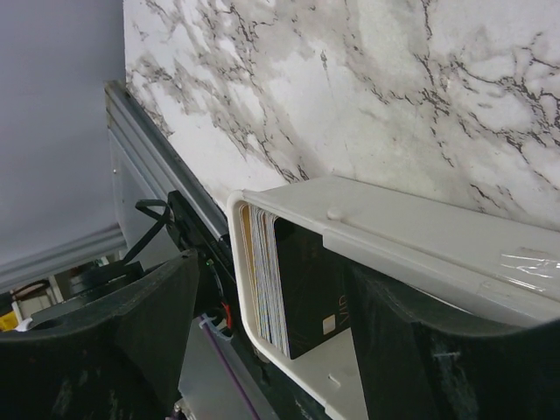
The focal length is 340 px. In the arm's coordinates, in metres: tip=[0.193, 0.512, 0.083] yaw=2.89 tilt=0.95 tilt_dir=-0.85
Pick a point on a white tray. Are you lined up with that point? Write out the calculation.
White tray: pixel (393, 229)
Going straight down, the gripper lands at: (362, 217)
Gap right in the image ≈ 0.044 m
Gap up in the image ≈ 0.021 m, ignoring height (the point only appears below the landing spot because of the viewpoint)
Image right, in the arm's axes = (cos(yaw), sin(yaw)) = (cos(2.89), sin(2.89)) = (-0.969, 0.249)
Image up, in the arm's axes = (-sin(yaw), cos(yaw)) = (-0.249, -0.969)
Move = gap right × image right + gap up × image up = 0.044 × (-0.969, 0.249) + 0.021 × (-0.249, -0.969) = (-0.048, -0.009) m
New position = tip + move = (0.193, 0.512) + (-0.048, -0.009) = (0.145, 0.503) m
Distance to move = √((-0.048)² + (-0.009)²) = 0.049 m
Lined up (within 0.02 m)? 0.049 ≥ 0.02, so no
